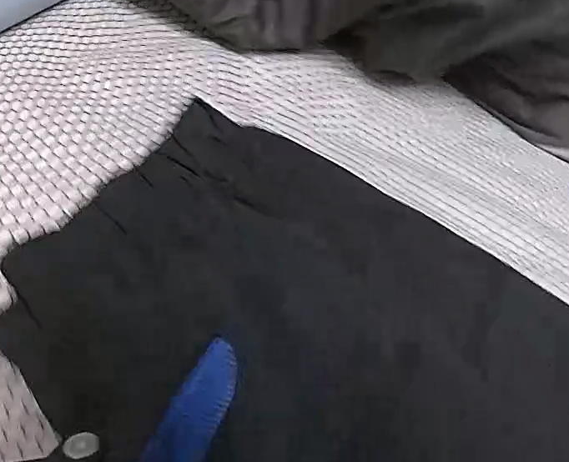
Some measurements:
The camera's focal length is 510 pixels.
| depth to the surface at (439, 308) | 0.29 metres |
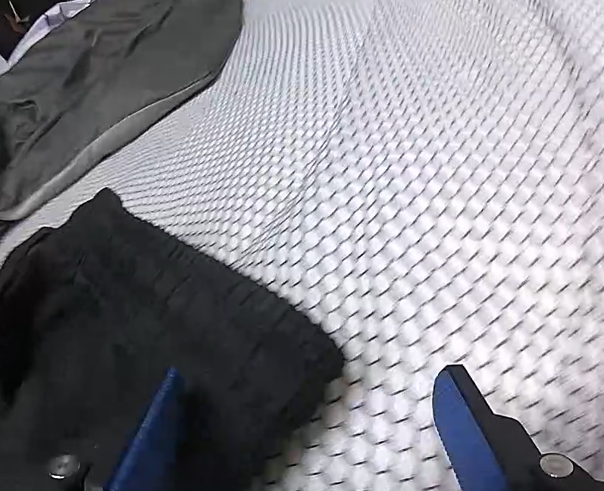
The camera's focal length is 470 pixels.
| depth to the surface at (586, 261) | 0.16 metres |
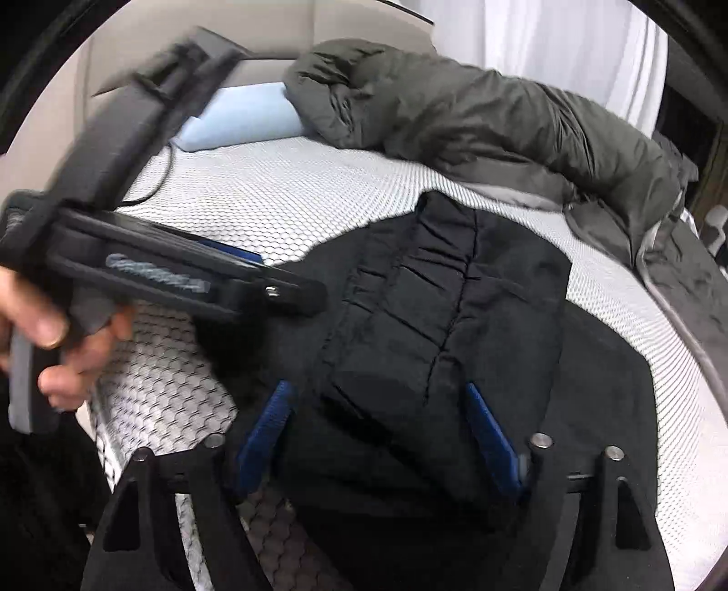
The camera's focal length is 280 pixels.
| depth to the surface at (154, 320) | 0.16 metres |
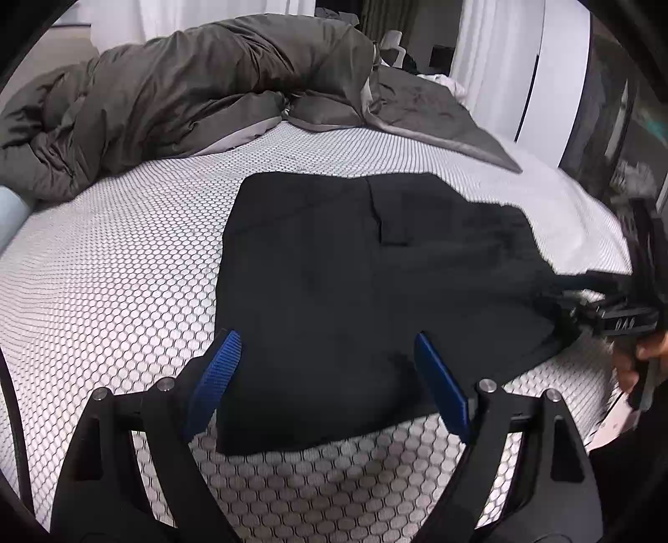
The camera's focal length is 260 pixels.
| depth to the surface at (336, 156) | 0.55 metres |
